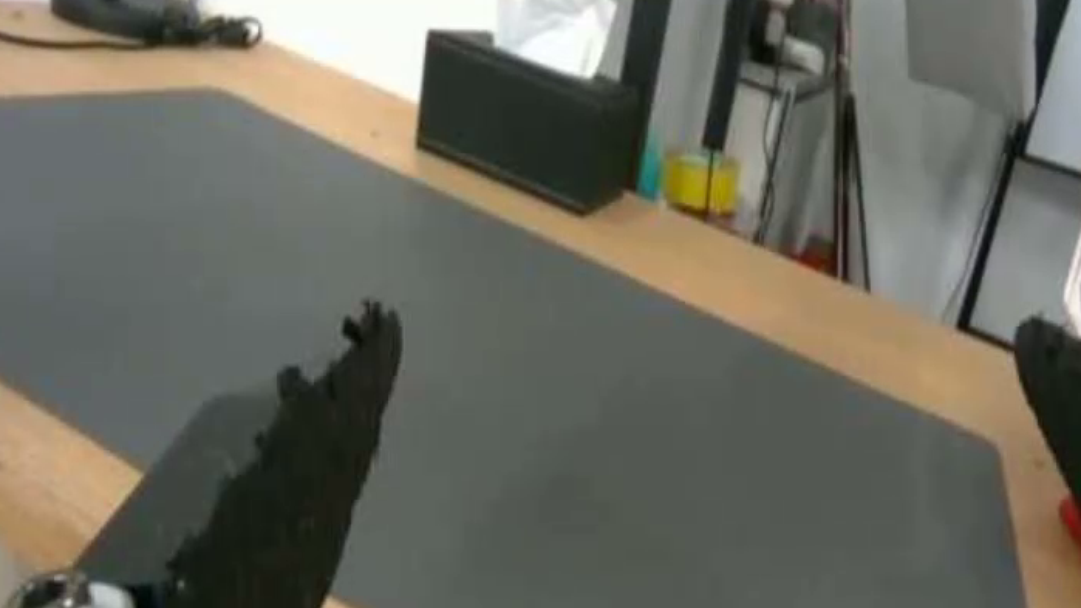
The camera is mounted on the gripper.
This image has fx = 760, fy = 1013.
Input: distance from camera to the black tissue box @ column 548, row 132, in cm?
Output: I'd say 77.1 cm.
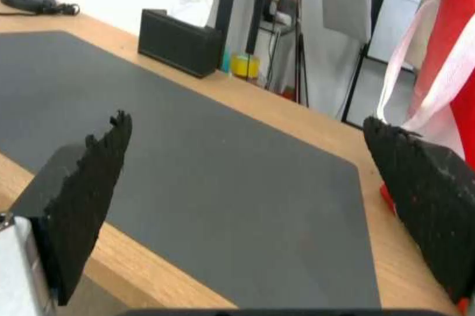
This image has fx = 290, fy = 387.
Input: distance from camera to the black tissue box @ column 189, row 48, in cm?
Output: I'd say 77.0 cm.
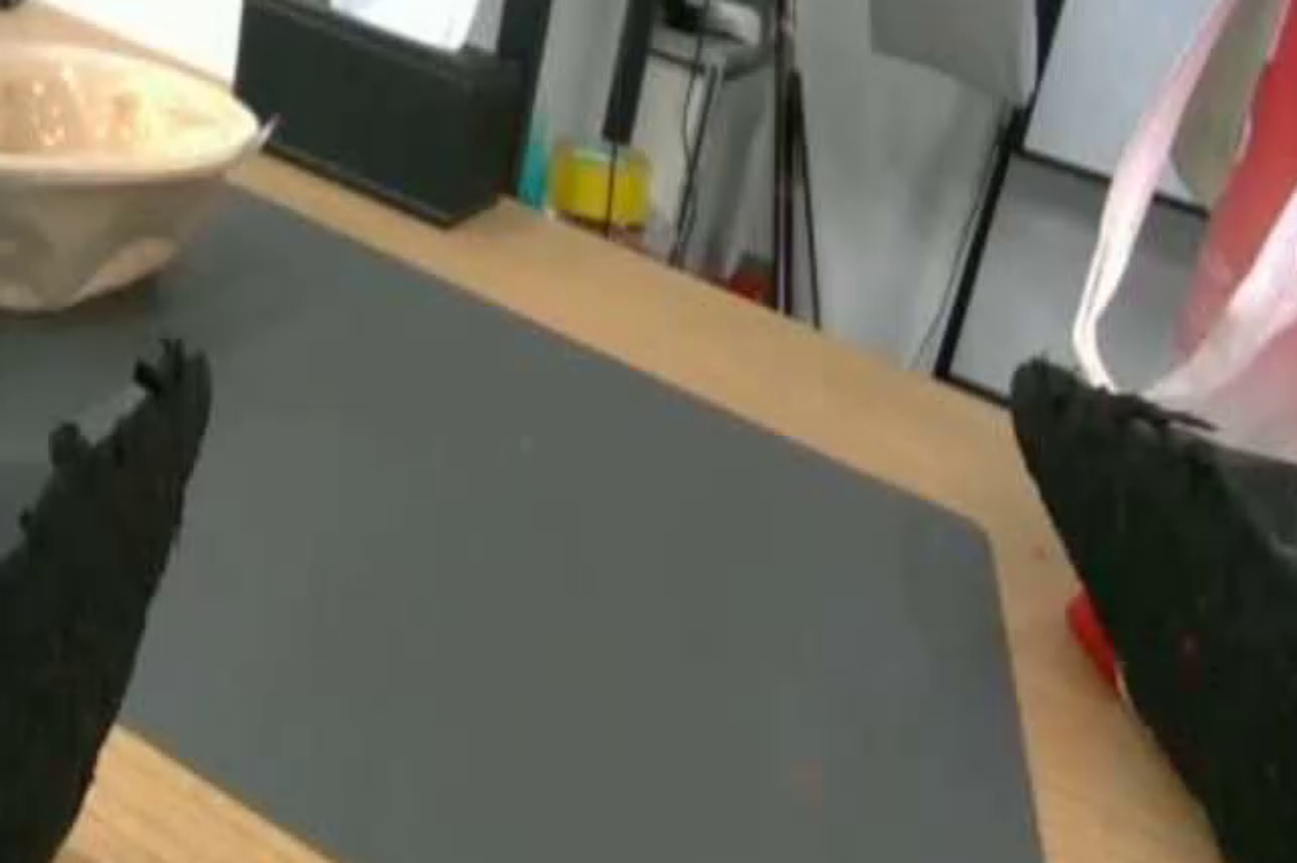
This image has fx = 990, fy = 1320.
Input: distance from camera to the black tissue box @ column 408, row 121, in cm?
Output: I'd say 76.9 cm.
